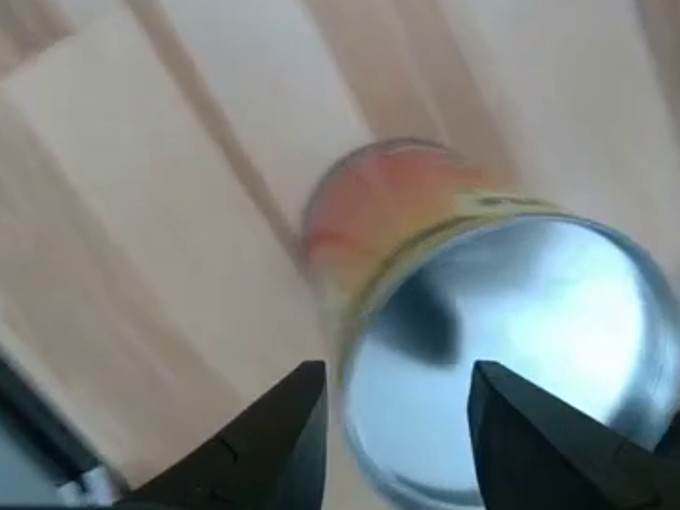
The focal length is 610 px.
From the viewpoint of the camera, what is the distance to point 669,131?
0.191 metres

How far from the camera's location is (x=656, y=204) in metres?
0.197

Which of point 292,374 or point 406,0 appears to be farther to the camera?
point 406,0

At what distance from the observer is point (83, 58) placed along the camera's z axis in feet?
0.562

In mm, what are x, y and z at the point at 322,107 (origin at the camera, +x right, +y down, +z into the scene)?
(-5, -43, 180)

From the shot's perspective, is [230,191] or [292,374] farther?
[230,191]

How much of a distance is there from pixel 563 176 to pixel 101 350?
0.157m

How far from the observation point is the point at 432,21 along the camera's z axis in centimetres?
17.7

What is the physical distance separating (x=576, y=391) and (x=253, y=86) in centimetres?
12.0

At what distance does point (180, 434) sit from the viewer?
7.97 inches

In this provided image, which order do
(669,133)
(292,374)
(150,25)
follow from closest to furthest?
(292,374) < (150,25) < (669,133)

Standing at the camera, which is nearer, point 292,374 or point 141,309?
point 292,374

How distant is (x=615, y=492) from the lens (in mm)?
61

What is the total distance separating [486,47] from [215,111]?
0.081 meters

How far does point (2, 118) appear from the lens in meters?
0.173

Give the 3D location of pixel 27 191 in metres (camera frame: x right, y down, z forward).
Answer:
(-0.092, -0.019, 0.178)

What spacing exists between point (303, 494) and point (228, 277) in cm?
12.2

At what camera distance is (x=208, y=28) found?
172 mm

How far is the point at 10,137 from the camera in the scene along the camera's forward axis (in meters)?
0.174

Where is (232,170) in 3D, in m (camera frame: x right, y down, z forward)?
(-0.032, -0.025, 0.182)

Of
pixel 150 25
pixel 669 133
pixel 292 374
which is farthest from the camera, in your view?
pixel 669 133

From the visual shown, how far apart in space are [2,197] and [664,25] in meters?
0.203

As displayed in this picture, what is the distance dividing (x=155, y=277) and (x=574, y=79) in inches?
5.57
